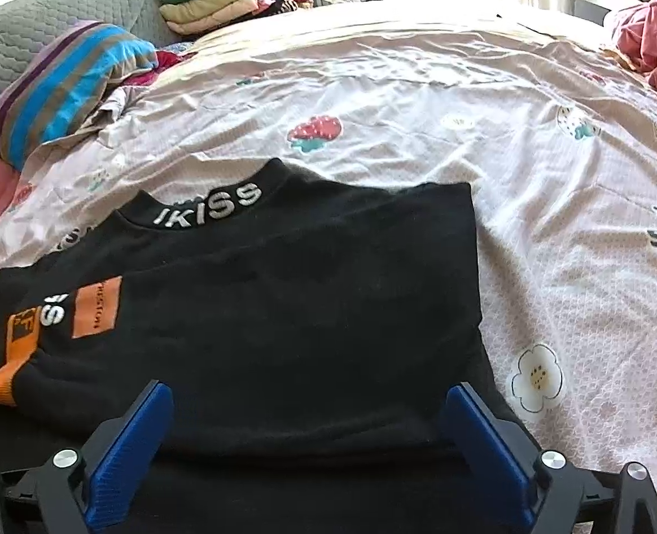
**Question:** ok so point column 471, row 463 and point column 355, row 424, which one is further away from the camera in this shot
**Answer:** point column 355, row 424

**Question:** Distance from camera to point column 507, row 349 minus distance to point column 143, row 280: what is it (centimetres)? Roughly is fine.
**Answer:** -7

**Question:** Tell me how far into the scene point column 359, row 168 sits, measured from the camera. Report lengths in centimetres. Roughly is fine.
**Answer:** 29

